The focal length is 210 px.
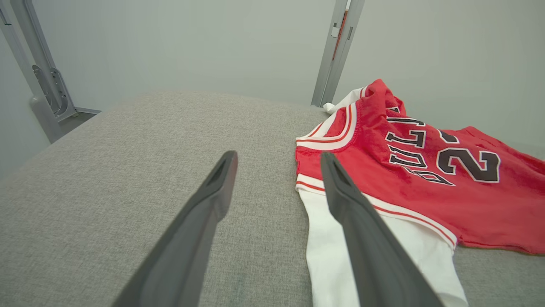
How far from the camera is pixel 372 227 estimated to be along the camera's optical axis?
0.218 ft

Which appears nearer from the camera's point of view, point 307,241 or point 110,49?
point 307,241

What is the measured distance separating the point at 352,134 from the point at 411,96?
0.56 metres

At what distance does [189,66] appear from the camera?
71.1cm

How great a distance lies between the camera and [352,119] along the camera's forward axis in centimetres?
31.5

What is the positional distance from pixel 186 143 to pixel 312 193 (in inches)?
6.78

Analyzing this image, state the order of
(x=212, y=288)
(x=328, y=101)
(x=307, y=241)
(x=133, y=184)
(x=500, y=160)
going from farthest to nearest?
(x=328, y=101) > (x=500, y=160) > (x=133, y=184) > (x=307, y=241) > (x=212, y=288)

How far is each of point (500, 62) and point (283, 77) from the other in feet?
2.27

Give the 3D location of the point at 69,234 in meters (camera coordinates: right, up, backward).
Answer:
(-0.170, -0.074, -0.167)

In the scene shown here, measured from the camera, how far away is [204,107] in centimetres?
36.2

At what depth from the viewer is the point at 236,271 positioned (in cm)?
16.0

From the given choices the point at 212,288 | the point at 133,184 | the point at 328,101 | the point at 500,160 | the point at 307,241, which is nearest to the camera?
the point at 212,288

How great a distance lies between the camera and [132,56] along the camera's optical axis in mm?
705

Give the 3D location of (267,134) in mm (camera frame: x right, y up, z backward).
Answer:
(-6, 18, -309)

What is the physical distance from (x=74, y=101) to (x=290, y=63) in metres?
0.89

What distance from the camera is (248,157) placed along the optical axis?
0.26 meters

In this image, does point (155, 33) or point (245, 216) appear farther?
point (155, 33)

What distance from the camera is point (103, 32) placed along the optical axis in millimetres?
668

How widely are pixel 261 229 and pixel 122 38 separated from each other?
814mm

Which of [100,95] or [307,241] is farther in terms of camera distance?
[100,95]

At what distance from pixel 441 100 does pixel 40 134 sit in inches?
50.19

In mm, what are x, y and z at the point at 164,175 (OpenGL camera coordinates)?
(-116, -32, -225)

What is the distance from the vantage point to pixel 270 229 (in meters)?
0.19
